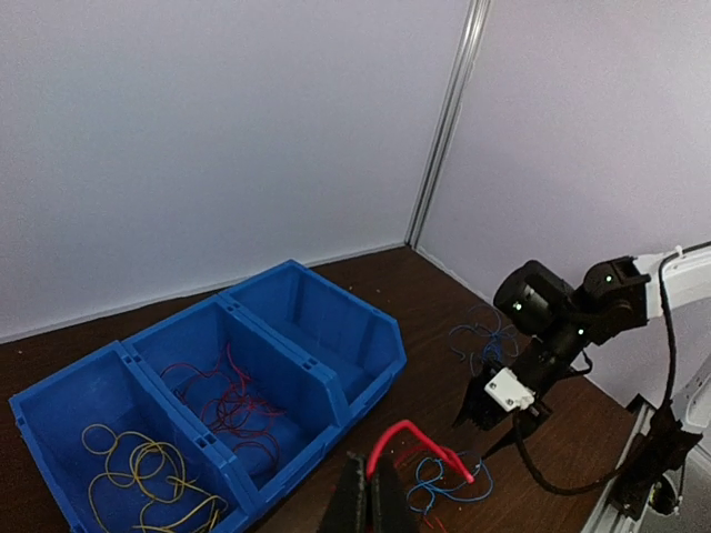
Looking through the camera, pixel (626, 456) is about 0.496 m away.
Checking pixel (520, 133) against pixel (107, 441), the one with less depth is pixel (107, 441).
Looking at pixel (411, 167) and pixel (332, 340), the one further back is pixel (411, 167).
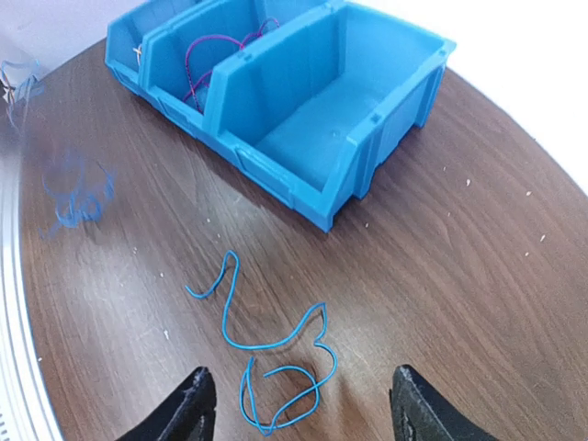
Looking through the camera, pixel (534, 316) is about 0.244 m away.
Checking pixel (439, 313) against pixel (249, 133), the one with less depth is pixel (439, 313).
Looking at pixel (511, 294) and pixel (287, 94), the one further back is pixel (287, 94).
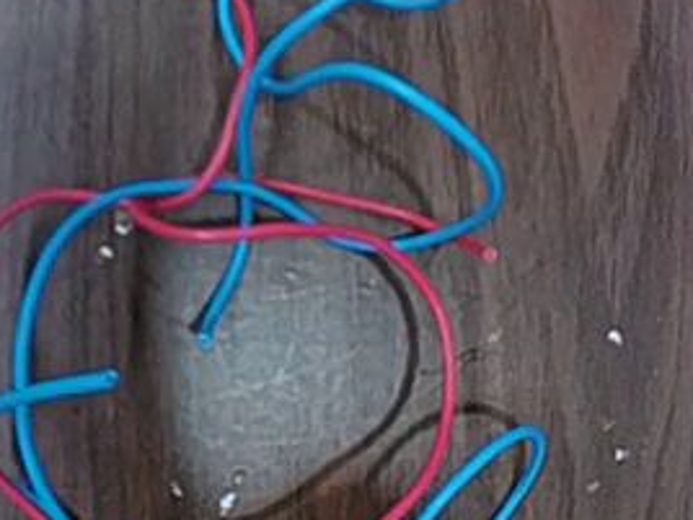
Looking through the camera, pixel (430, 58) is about 0.151 m away.
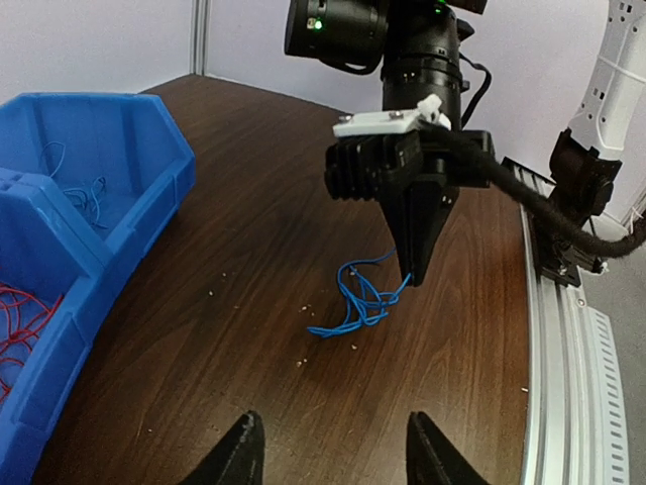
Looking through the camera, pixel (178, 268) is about 0.267 m away.
